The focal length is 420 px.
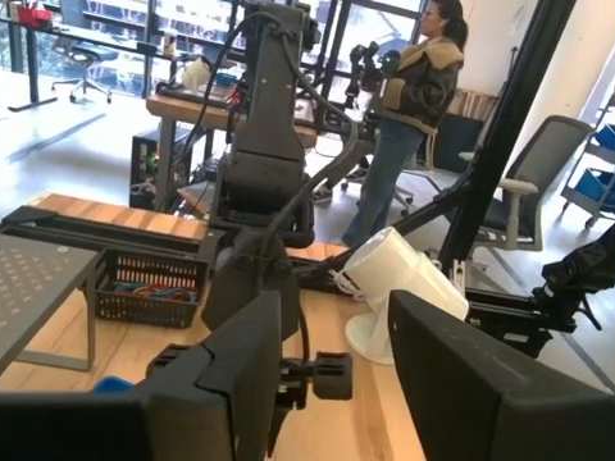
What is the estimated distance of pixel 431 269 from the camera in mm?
549

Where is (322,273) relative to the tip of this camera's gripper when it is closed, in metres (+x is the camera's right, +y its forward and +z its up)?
(0.017, 0.607, -0.054)

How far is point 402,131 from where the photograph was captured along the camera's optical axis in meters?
2.151

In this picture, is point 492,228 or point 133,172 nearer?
point 492,228

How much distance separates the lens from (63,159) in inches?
118.23

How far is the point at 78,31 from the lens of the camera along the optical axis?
3701 millimetres

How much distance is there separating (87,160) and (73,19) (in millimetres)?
1590

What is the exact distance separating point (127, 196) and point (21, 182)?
0.639 metres

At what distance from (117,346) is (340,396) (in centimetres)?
30.3

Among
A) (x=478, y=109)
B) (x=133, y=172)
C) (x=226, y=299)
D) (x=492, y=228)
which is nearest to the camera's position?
(x=226, y=299)

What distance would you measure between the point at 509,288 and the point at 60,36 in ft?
13.948

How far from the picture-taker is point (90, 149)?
3.297 m

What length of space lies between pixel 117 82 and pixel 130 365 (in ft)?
14.393

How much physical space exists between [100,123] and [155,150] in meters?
1.936

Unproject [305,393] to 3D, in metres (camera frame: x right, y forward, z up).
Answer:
(-0.002, 0.361, -0.143)

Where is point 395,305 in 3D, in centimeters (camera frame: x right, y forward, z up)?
(2.1, 9.9, -1.8)

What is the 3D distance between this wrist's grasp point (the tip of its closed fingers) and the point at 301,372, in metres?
0.270

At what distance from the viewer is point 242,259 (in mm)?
260

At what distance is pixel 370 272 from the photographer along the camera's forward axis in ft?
1.809

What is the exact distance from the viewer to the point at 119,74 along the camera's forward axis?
413.2 centimetres

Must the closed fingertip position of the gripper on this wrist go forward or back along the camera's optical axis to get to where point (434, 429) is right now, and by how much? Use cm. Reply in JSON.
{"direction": "back", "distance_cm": 3.1}

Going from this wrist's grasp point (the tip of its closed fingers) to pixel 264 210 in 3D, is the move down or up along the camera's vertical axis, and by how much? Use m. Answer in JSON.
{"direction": "up", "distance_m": 0.036}

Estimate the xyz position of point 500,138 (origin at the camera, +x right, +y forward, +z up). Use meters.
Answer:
(0.281, 0.609, 0.133)

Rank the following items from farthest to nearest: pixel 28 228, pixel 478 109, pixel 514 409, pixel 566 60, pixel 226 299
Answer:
pixel 478 109 → pixel 566 60 → pixel 28 228 → pixel 226 299 → pixel 514 409

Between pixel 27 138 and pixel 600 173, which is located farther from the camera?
pixel 600 173

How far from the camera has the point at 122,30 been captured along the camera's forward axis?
3.750 metres

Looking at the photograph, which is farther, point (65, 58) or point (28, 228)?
point (65, 58)
